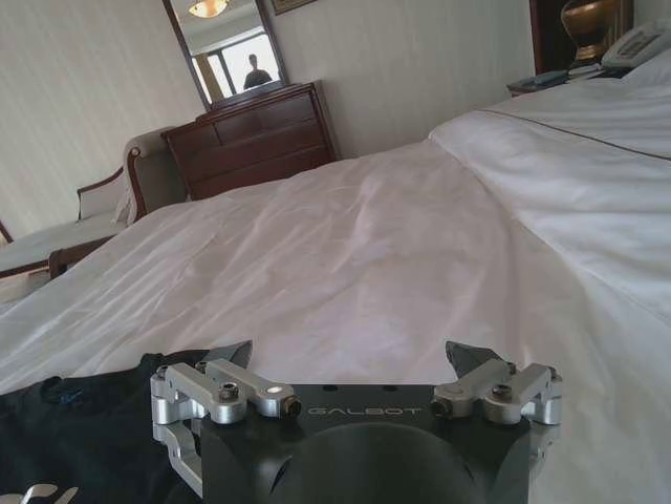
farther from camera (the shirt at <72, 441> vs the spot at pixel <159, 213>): The spot at pixel <159, 213>
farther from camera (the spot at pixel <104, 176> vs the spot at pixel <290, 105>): The spot at pixel <104, 176>
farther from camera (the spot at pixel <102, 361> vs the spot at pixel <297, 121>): The spot at pixel <297, 121>
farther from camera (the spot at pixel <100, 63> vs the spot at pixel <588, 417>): The spot at pixel <100, 63>
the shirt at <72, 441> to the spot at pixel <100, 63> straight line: 355 cm
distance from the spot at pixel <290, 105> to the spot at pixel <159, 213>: 161 cm
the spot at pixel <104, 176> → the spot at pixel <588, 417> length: 401 cm
